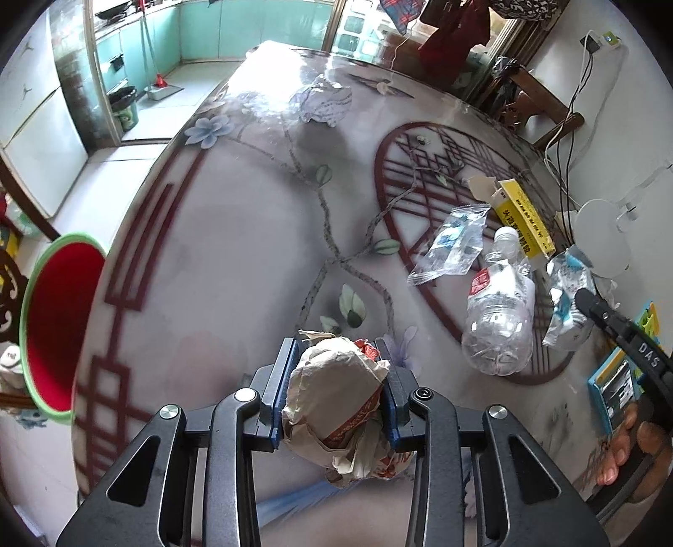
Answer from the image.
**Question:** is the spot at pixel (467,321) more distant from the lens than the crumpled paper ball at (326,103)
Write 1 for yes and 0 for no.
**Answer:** 0

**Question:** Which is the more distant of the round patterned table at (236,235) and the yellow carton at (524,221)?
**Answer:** the yellow carton

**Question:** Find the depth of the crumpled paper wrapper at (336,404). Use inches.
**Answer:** 3.1 in

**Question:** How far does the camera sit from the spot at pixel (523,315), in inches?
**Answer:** 6.2 in

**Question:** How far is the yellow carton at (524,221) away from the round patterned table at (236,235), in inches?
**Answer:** 12.3 in

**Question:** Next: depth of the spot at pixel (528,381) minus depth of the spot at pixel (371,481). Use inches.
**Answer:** 2.5 in

